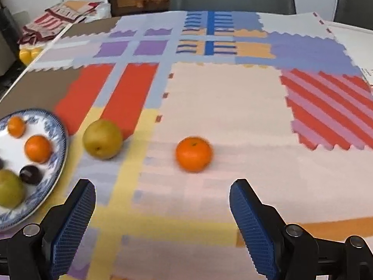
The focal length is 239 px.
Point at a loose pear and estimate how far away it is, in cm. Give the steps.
Location: (103, 140)
Edges: (85, 130), (121, 148)
Apparent size = sqrt((121 - 85)^2 + (148 - 130)^2) = 40 px
True size ≈ 4.9 cm
Depth = focal length * true size / apparent size = 239 * 4.9 / 40 = 29.3 cm
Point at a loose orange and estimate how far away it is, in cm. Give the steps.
Location: (194, 154)
Edges: (174, 154), (213, 154)
Apparent size = 213 - 174 = 39 px
True size ≈ 4.3 cm
Depth = focal length * true size / apparent size = 239 * 4.3 / 39 = 26.4 cm
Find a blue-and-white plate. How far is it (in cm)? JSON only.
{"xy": [60, 136], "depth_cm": 31.6}
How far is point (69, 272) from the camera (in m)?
0.20
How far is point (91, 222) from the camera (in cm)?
23.6
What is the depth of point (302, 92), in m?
0.34
